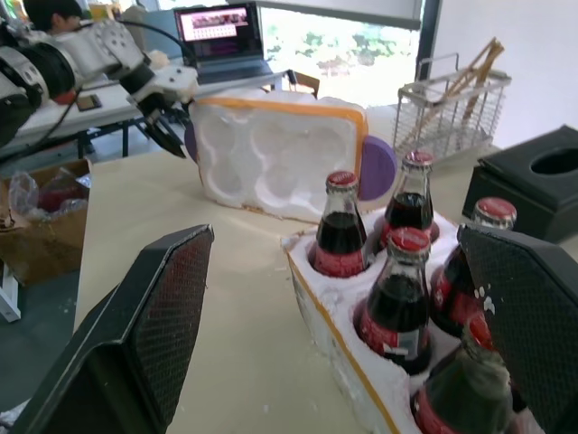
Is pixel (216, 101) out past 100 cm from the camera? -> Nope.
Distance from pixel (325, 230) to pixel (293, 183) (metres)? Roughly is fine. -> ~0.21 m.
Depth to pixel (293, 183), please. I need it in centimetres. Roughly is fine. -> ~53 cm.
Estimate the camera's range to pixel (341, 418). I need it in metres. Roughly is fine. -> ~0.32 m.
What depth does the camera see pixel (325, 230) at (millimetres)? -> ~327 mm.
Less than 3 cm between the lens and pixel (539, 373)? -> Nope.
